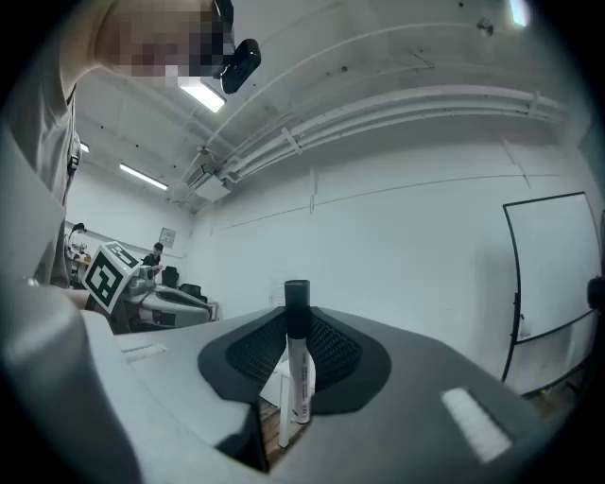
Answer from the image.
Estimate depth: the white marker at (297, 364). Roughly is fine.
0.1 meters
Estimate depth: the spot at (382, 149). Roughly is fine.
1.3 meters
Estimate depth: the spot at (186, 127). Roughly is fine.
1.5 meters
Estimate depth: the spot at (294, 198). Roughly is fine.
1.8 meters
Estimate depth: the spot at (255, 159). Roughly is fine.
1.8 meters
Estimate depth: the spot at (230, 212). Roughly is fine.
2.7 meters
